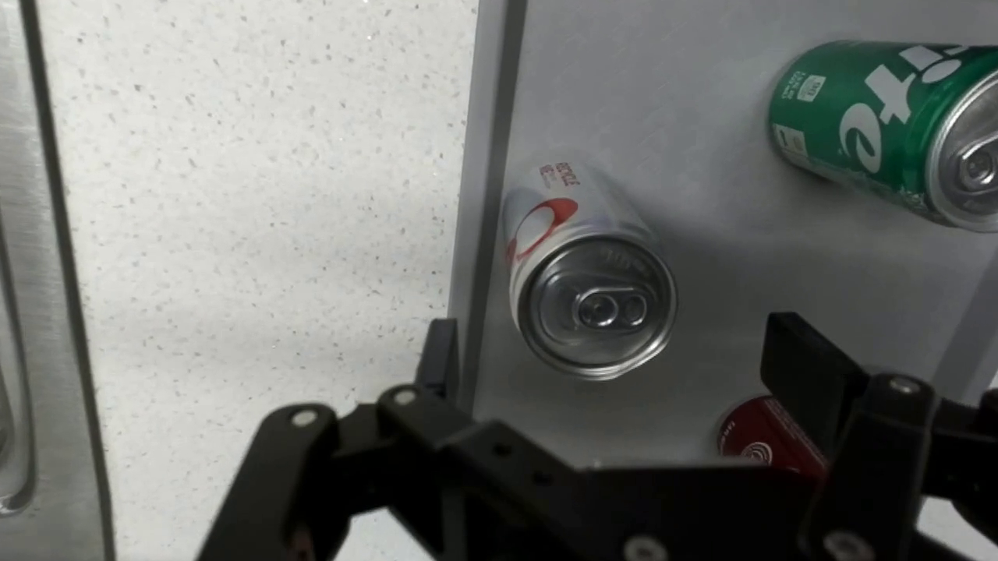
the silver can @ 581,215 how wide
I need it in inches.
2.0 inches
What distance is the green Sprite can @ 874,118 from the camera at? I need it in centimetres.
19.4 centimetres from the camera.
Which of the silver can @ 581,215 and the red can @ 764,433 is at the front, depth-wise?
The silver can sits closer.
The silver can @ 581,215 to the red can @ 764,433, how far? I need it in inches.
Roughly 7.7 inches.
